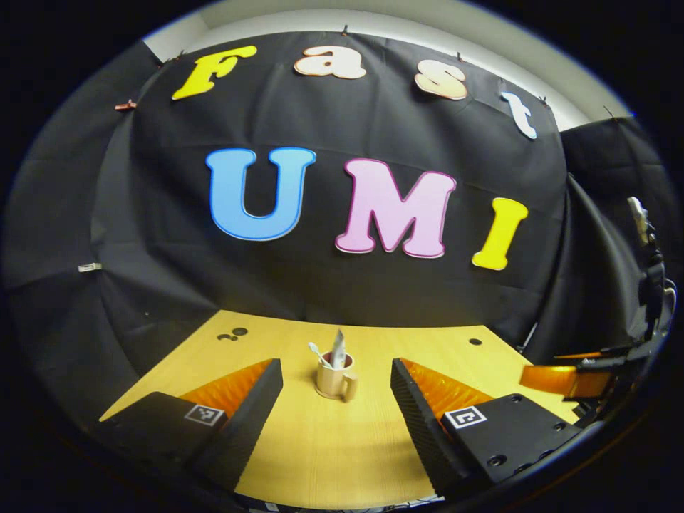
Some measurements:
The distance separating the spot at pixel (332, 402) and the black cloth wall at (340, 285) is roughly 16.5 inches.
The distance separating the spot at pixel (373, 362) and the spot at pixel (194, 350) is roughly 19.9 inches.
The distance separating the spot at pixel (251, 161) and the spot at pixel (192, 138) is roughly 10.9 inches.
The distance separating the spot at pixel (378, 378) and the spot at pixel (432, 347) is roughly 10.5 inches.
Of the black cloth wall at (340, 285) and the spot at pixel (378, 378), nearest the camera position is the spot at pixel (378, 378).
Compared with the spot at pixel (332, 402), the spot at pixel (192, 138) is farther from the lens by 6.0 inches.
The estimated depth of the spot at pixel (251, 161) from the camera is 23.1 inches.
